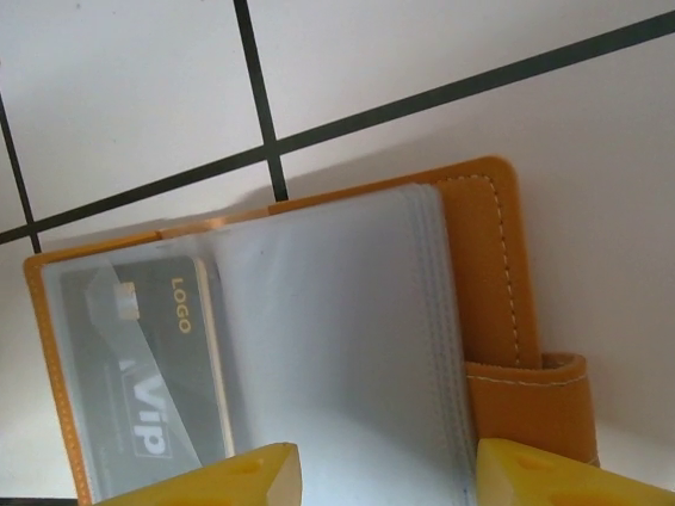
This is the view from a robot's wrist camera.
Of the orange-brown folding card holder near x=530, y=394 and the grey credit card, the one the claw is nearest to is the orange-brown folding card holder.
